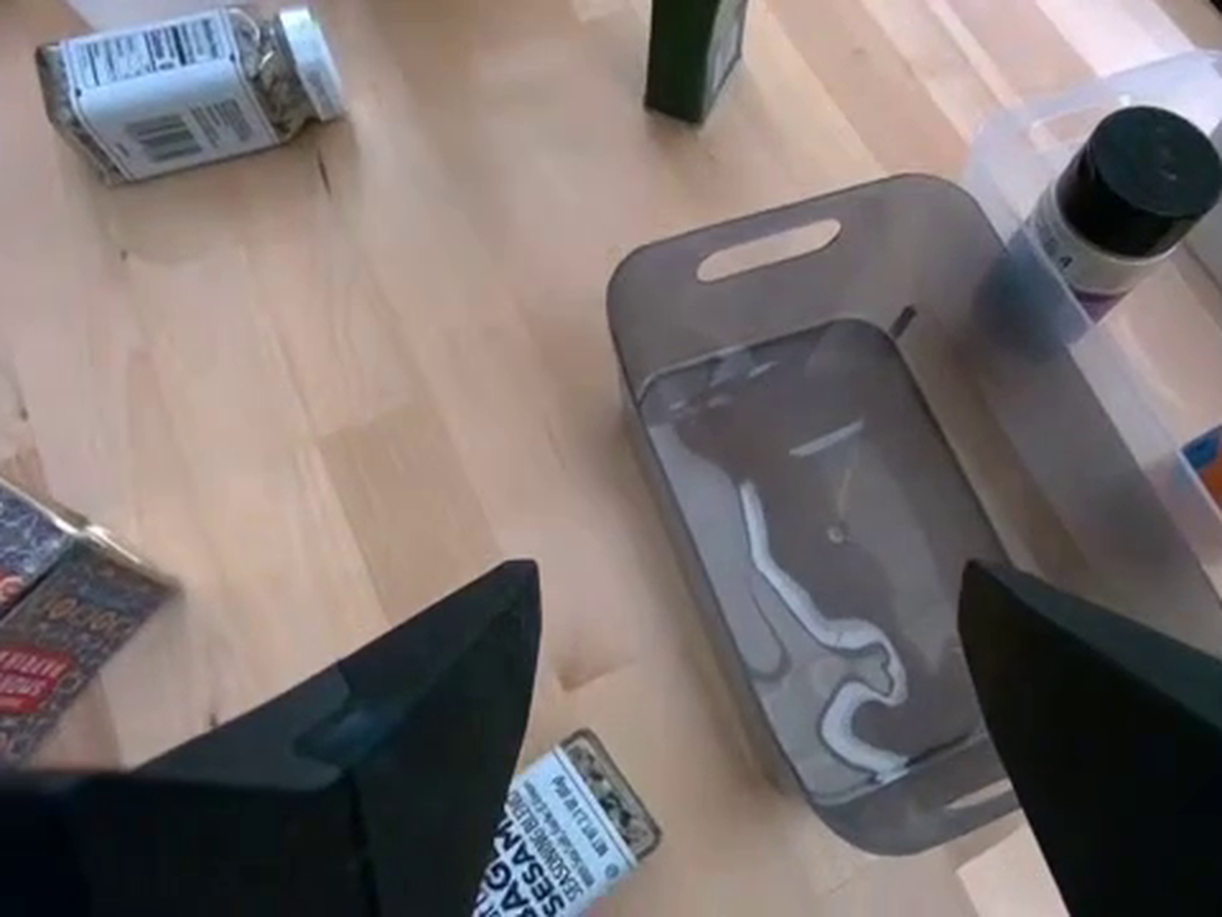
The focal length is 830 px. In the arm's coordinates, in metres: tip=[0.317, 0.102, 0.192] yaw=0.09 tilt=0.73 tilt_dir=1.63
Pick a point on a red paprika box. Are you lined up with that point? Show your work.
Red paprika box: pixel (16, 597)
Where the gripper would land if it went straight down: (698, 717)
Error right in the picture ≈ -0.196 m
Error up in the picture ≈ 0.026 m
Picture right, in the arm's axes = (cos(yaw), sin(yaw)) = (cos(0.09), sin(0.09)) = (0.996, 0.090)
Picture up, in the arm's axes = (-sin(yaw), cos(yaw)) = (-0.090, 0.996)
Move = error right × picture right + error up × picture up = -0.196 × (0.996, 0.090) + 0.026 × (-0.090, 0.996) = (-0.198, 0.008) m
Goal = tip + move = (0.317, 0.102) + (-0.198, 0.008) = (0.119, 0.110) m
Distance to move = √((-0.198)² + 0.008²) = 0.198 m
Lined up (within 0.02 m)? 0.198 ≥ 0.02, so no
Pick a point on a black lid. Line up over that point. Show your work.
Black lid: pixel (1141, 179)
Where the gripper would land if it went straight down: (698, 717)
Error right in the picture ≈ 0.135 m
Error up in the picture ≈ 0.153 m
Picture right, in the arm's axes = (cos(yaw), sin(yaw)) = (cos(0.09), sin(0.09)) = (0.996, 0.090)
Picture up, in the arm's axes = (-sin(yaw), cos(yaw)) = (-0.090, 0.996)
Move = error right × picture right + error up × picture up = 0.135 × (0.996, 0.090) + 0.153 × (-0.090, 0.996) = (0.121, 0.165) m
Goal = tip + move = (0.317, 0.102) + (0.121, 0.165) = (0.438, 0.267) m
Distance to move = √(0.121² + 0.165²) = 0.205 m
Lined up before moving (within 0.02 m)? 0.205 ≥ 0.02, so no
